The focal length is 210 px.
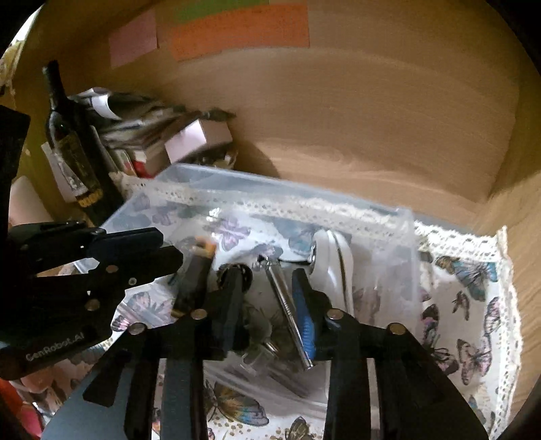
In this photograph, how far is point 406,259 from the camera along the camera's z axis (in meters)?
0.19

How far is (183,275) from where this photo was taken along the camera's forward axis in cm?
18.4

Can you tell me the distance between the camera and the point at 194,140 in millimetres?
241

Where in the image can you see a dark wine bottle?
(72, 145)

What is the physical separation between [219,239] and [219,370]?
143 millimetres

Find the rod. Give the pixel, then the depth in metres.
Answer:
[287,311], 0.163 metres

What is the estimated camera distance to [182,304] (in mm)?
152

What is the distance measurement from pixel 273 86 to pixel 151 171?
20.7 cm

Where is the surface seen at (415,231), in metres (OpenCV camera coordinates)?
(0.189, 0.009, 0.213)

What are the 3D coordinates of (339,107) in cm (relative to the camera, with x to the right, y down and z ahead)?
(9.3, -14.7, 22.1)

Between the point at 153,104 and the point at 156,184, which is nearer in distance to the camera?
the point at 156,184

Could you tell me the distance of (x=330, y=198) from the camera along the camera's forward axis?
242 mm

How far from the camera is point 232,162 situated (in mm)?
277

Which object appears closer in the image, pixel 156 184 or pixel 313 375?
pixel 313 375

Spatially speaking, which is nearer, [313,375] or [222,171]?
[313,375]

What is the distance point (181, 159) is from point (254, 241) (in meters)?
0.15

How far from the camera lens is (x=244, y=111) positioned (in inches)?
10.52

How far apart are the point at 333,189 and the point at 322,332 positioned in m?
0.27

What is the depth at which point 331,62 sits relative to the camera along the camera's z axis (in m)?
0.18
